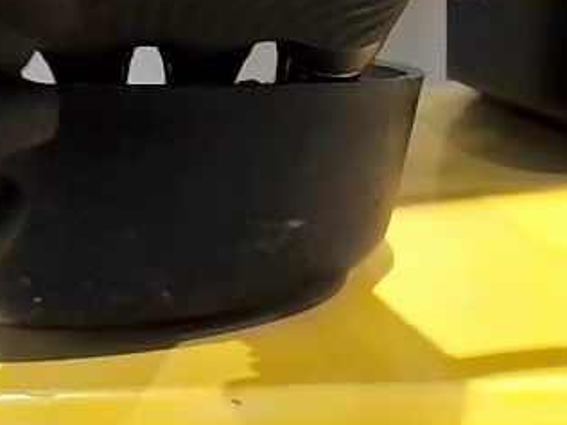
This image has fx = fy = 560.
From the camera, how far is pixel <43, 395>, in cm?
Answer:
About 9.0 centimeters.
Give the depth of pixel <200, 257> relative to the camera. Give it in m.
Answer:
I'd say 0.099 meters.
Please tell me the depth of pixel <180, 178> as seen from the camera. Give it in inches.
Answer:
Close to 3.6 inches.
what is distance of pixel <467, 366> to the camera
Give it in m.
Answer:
Roughly 0.095 meters.
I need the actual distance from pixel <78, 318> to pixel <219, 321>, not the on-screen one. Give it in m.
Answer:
Approximately 0.027 meters.
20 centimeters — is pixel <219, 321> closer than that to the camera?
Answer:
yes
